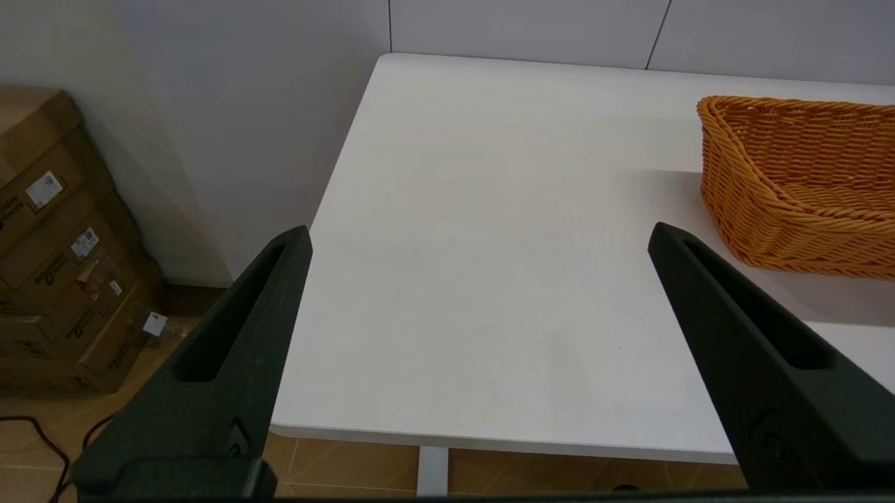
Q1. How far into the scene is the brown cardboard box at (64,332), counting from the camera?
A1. 84.1 cm

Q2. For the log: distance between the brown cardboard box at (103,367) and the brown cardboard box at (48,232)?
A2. 33.0 cm

